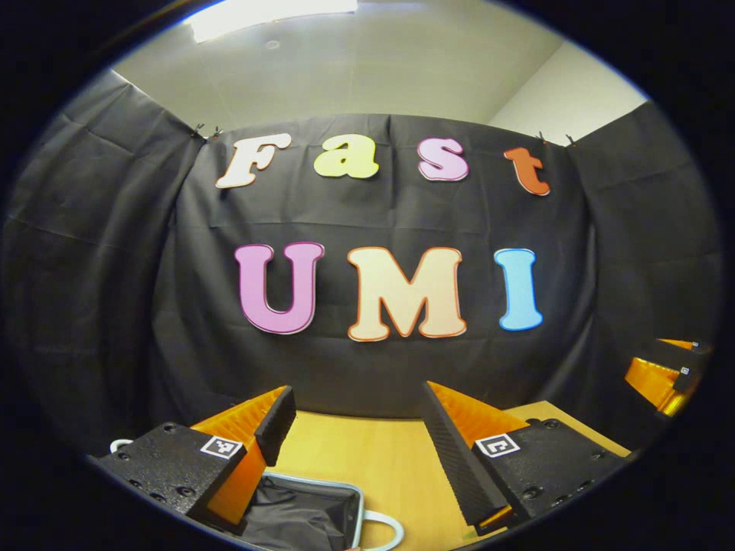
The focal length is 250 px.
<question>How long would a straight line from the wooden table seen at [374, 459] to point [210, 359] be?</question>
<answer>about 67.0 centimeters</answer>
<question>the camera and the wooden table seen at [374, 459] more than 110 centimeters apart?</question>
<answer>no</answer>
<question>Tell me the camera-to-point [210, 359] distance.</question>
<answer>about 70.5 centimeters</answer>
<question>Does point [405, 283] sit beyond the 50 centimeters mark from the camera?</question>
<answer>yes</answer>
